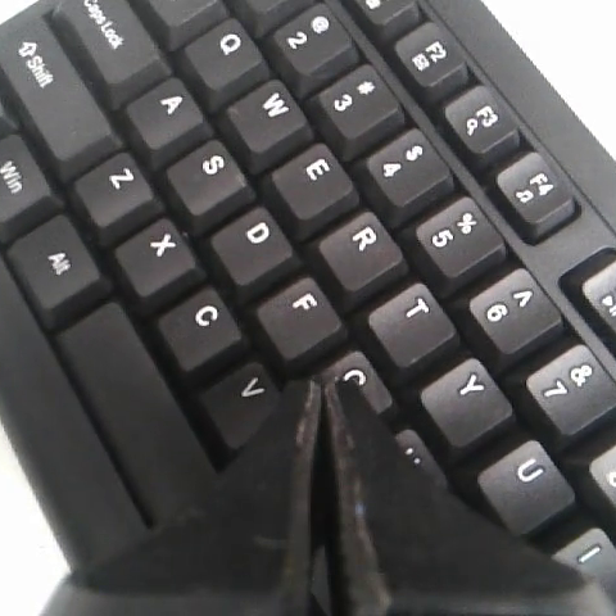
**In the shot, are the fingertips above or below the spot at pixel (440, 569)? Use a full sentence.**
The fingertips appear above the spot at pixel (440, 569) in the shot.

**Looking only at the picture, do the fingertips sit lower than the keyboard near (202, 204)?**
Yes.

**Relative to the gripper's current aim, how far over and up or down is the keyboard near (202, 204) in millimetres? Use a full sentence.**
Depth aside, aligning with the keyboard needs a move of 26 millimeters left and 41 millimeters up.

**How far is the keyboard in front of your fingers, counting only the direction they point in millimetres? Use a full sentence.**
The approach-axis offset between the TCP and the keyboard is 38 millimeters.

